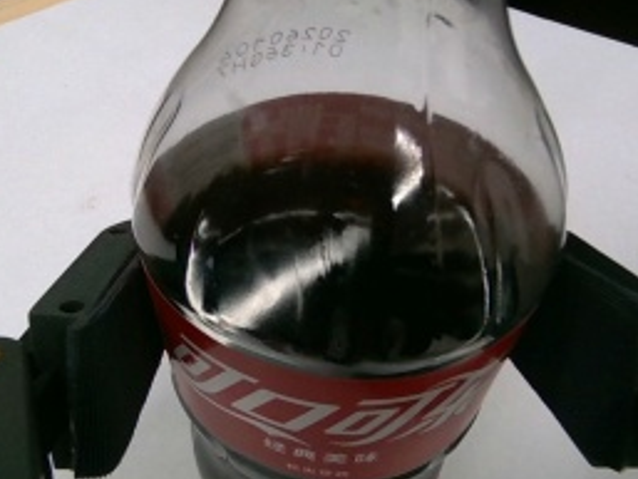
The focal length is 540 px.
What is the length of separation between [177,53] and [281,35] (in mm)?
357

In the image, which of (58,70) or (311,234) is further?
(58,70)

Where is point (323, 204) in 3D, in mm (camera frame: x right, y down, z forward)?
(1, -4, 65)

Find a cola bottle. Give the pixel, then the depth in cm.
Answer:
(351, 259), 6.5 cm

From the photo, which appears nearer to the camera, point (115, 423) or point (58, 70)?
point (115, 423)

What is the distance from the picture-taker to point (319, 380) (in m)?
0.06

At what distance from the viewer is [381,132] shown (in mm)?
65

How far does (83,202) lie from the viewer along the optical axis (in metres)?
0.28

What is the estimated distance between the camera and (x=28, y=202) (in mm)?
277

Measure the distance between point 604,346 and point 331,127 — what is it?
5.3 cm

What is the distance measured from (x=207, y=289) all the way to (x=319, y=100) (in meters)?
0.03

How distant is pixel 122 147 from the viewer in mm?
312

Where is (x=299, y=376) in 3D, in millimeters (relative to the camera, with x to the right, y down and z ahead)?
(-2, 16, 64)

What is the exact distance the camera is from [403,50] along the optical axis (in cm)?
6.5

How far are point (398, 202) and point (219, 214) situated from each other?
2.2 centimetres

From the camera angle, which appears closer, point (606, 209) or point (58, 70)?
point (606, 209)

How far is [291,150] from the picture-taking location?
0.07 metres

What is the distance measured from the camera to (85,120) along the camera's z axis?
1.078 feet
